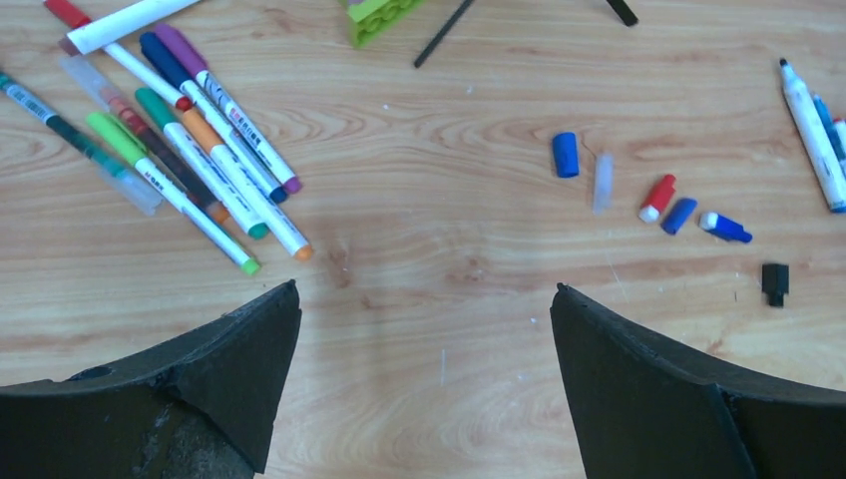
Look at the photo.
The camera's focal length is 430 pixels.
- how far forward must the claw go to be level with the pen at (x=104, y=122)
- Looks like 0.144 metres.
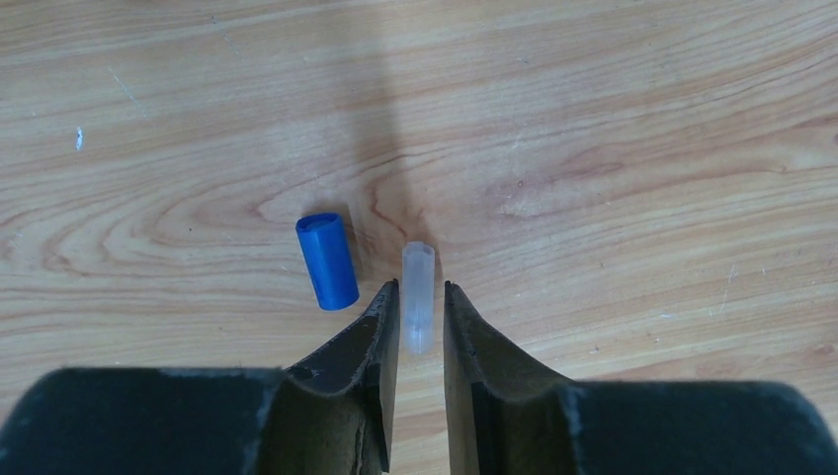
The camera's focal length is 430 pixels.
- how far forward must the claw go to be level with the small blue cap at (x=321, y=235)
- Looks like 0.007 metres.
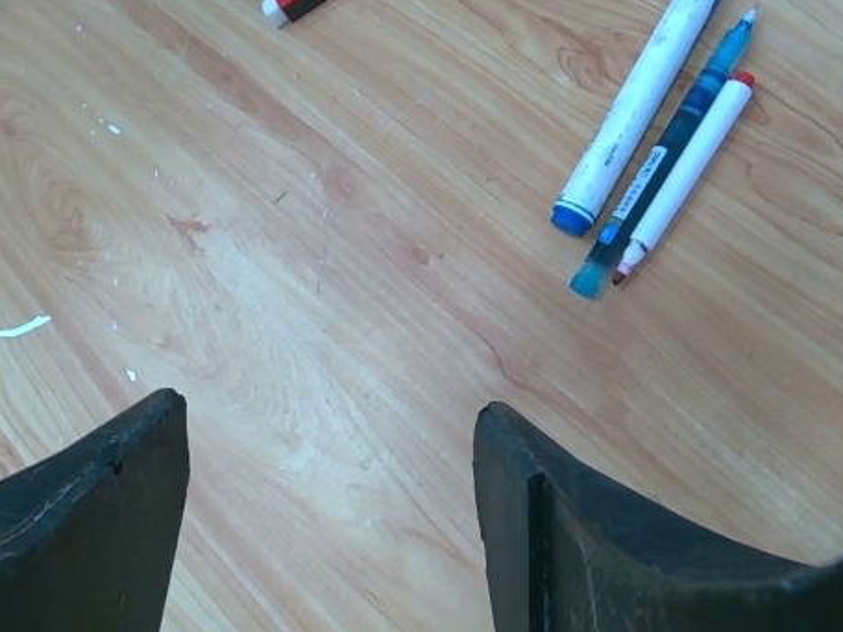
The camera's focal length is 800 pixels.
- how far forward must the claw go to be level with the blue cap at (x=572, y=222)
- Looks like 0.128 metres.
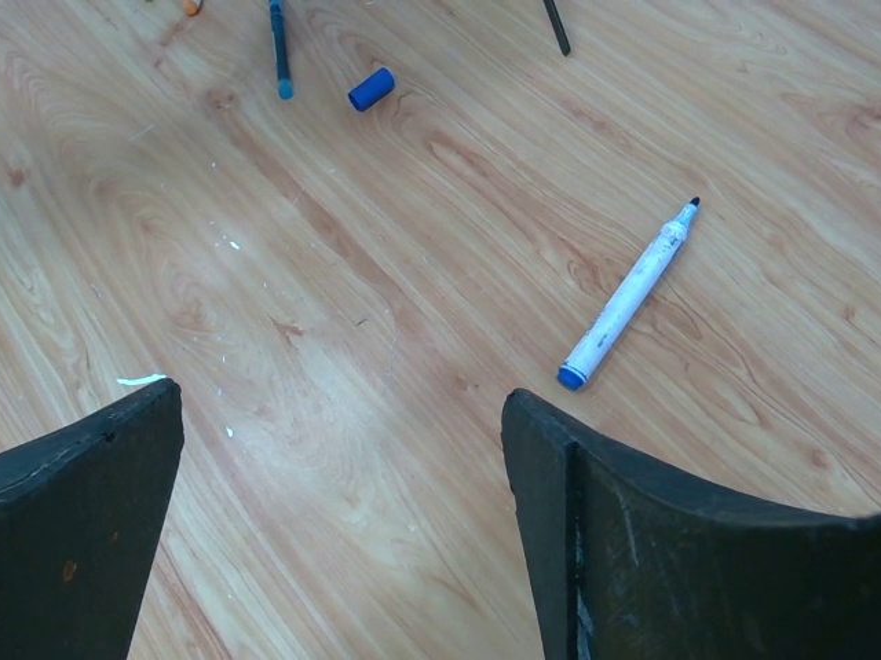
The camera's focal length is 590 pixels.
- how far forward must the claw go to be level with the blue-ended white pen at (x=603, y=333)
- Looks like 0.122 metres.
